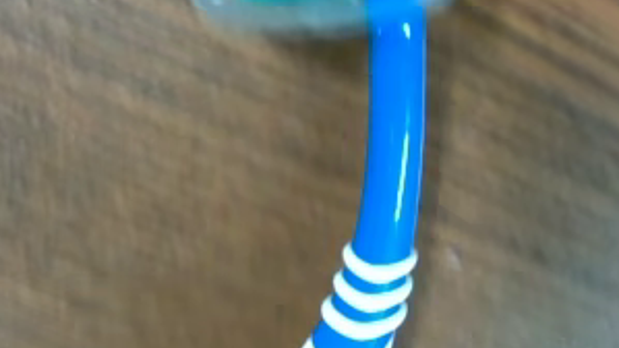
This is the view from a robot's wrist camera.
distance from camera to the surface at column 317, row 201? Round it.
0.08 m
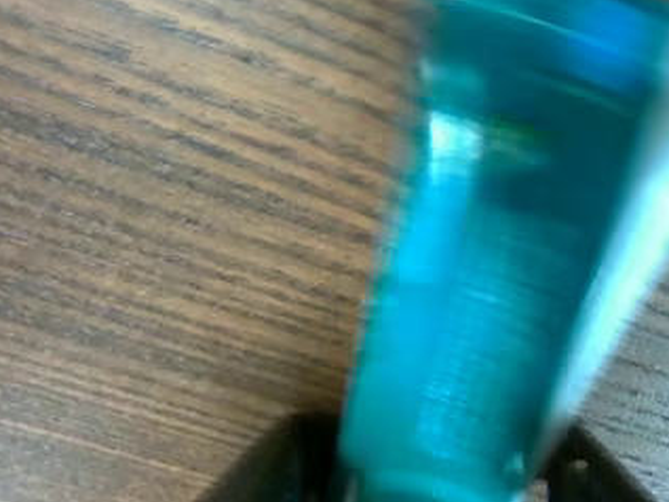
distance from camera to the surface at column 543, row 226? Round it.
0.07 m
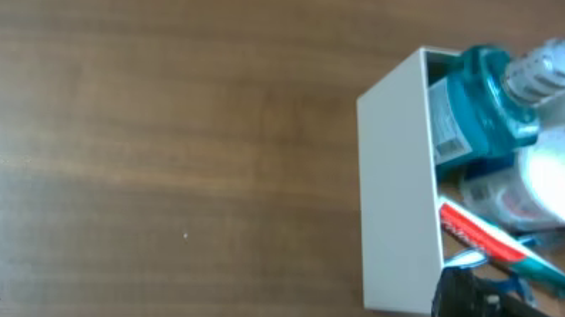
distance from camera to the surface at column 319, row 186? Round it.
0.41 m
